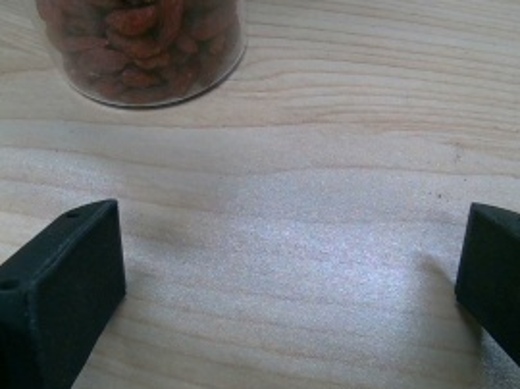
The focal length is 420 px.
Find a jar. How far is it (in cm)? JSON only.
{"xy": [139, 24], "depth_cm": 10.3}
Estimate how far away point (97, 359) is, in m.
0.094
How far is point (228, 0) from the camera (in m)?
0.112
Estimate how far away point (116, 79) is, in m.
0.116
